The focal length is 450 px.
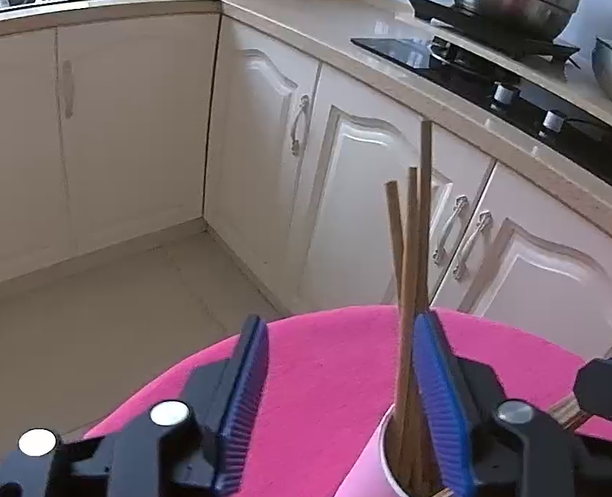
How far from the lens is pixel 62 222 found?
110.2cm

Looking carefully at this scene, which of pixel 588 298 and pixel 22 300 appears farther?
pixel 22 300

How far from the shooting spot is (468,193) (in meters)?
0.671

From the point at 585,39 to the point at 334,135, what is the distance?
691mm

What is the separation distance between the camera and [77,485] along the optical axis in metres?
0.068

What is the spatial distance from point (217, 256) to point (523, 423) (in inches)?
55.02

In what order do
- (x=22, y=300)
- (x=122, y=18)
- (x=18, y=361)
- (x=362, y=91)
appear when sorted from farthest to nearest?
(x=22, y=300)
(x=18, y=361)
(x=122, y=18)
(x=362, y=91)

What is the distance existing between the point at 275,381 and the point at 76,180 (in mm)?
959

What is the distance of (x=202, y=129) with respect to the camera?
1.233 m

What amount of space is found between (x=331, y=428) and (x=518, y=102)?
0.658m

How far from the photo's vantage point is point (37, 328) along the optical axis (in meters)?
1.075

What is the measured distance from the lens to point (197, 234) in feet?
4.864

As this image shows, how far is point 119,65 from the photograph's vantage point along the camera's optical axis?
0.942 metres

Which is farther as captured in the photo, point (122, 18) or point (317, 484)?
point (122, 18)

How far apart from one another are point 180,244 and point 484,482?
4.737 ft

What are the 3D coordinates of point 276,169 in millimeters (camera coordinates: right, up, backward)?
(-70, 185, -1056)

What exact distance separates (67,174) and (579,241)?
1.112m

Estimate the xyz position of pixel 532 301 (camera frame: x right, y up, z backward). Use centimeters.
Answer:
(34.9, -8.8, -64.0)

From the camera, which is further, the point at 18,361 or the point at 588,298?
the point at 18,361

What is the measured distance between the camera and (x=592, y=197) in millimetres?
506

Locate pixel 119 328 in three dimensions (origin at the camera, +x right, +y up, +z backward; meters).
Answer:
(-0.507, -0.223, -1.149)

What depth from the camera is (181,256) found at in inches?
55.02

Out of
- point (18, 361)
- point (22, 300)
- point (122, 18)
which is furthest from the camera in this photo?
point (22, 300)
